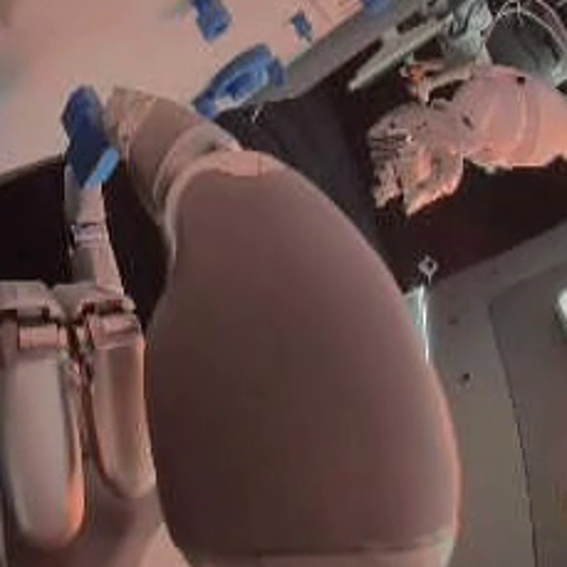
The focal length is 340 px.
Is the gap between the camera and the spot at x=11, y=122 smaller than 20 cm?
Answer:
yes
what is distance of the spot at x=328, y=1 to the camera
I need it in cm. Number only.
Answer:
23.5
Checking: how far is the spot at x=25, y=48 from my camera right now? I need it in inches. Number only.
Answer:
3.1
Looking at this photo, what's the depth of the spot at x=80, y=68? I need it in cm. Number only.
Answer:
11.4
